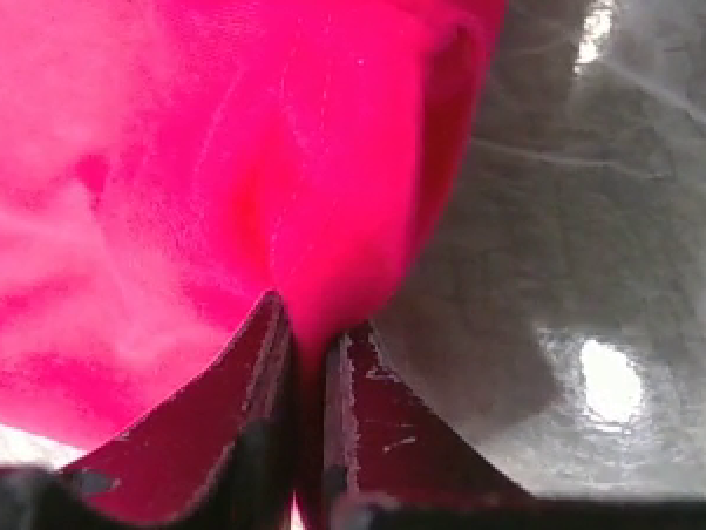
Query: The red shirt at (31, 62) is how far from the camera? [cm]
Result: The red shirt at (31, 62) sits about 18.0 cm away.
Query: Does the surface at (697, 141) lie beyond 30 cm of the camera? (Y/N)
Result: N
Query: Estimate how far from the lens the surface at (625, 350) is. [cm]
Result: It's about 15.2 cm away.
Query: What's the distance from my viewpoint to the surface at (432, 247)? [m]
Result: It's 0.161 m away.
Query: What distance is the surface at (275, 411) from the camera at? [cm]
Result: Its depth is about 10.1 cm.
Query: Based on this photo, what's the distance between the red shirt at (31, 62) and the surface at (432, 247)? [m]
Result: The distance is about 0.089 m.
